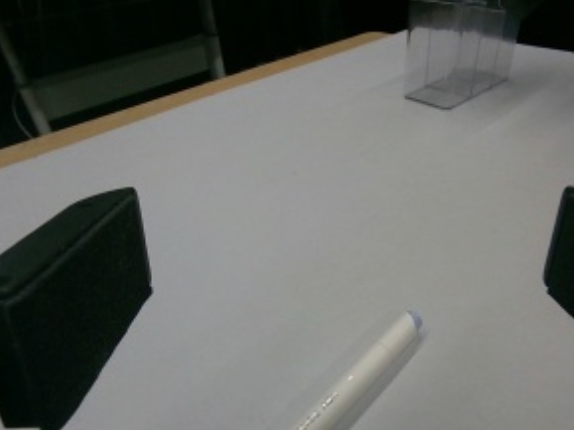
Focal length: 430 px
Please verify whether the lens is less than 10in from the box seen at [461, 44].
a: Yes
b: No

b

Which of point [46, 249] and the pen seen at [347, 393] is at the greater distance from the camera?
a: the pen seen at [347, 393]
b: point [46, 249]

a

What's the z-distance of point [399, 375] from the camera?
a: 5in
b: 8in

b

